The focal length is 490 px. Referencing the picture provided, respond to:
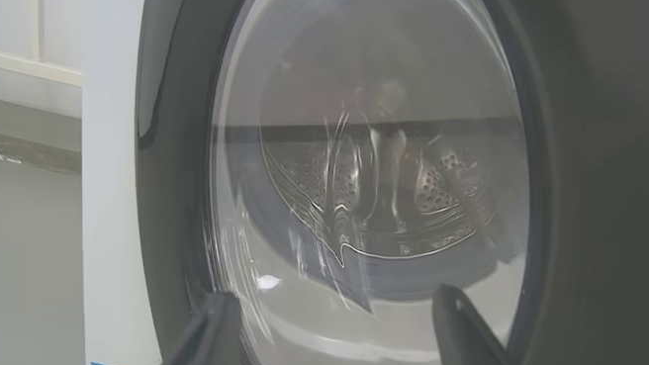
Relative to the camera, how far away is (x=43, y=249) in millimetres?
978

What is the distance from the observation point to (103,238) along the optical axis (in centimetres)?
49.3

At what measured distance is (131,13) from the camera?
408 millimetres

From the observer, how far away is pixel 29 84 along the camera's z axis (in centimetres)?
133.1

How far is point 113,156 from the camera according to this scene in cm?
45.7

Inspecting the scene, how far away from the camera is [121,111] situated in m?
0.440

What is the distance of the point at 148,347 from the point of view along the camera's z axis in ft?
1.767

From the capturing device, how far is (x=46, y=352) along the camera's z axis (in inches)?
28.93

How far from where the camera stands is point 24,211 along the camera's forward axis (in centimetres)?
109.6
